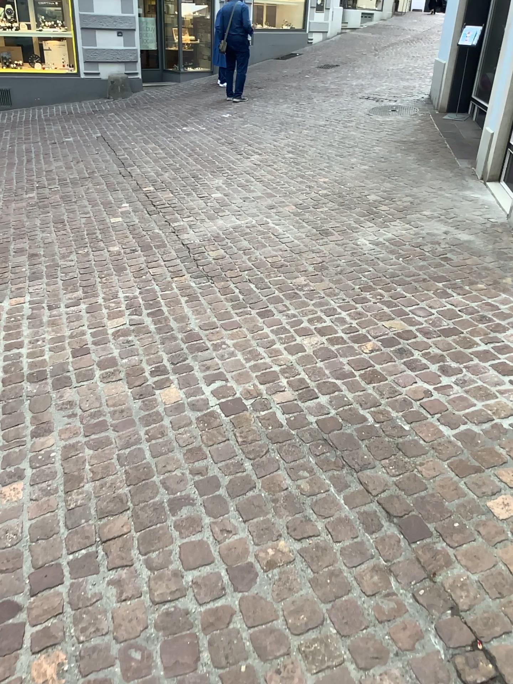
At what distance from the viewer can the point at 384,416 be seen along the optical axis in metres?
2.21

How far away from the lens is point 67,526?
185 cm

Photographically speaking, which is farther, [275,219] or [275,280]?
[275,219]

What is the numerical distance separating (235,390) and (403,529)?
0.95m

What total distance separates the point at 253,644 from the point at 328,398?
1073 mm

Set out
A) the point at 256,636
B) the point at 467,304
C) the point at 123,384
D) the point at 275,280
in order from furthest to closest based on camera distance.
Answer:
the point at 275,280 > the point at 467,304 > the point at 123,384 > the point at 256,636

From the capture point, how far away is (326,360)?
8.45 ft

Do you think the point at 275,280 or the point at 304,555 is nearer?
the point at 304,555

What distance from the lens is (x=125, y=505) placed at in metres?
1.90

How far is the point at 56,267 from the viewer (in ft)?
12.6

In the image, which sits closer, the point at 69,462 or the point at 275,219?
the point at 69,462

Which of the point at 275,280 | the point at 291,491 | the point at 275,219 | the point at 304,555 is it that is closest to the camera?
the point at 304,555

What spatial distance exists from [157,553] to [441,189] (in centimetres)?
407

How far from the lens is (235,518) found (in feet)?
5.97

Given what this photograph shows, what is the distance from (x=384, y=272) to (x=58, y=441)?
2075 millimetres

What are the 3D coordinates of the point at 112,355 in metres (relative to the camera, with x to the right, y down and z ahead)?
(-0.70, 0.10, 2.77)

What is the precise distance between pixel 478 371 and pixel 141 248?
2468 millimetres

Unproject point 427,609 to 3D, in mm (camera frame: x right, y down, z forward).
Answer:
(456, 728, 1507)

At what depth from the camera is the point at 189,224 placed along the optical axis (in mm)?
4355

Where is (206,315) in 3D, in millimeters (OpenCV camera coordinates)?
(-266, -103, 3037)

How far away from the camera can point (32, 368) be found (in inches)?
108

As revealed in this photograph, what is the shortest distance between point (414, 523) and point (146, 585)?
82 centimetres

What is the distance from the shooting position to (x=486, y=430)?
210cm
